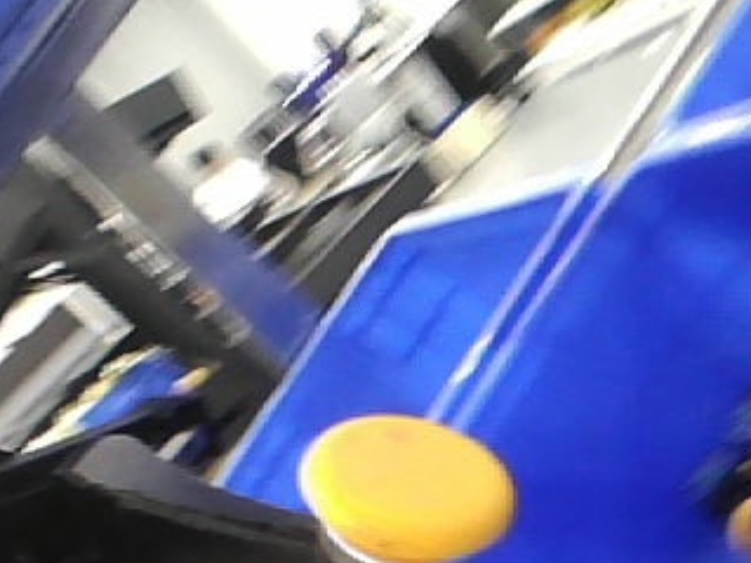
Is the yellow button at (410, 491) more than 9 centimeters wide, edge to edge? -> No.
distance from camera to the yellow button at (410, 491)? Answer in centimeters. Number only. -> 20.3
